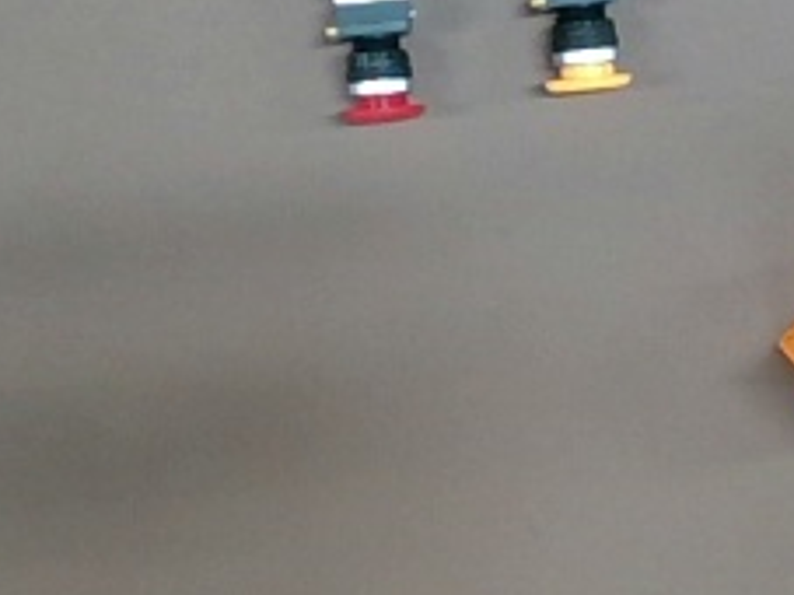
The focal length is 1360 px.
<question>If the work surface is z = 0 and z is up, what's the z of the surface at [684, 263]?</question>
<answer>Around 0.0 inches</answer>
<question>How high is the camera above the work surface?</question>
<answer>Around 24.4 inches</answer>
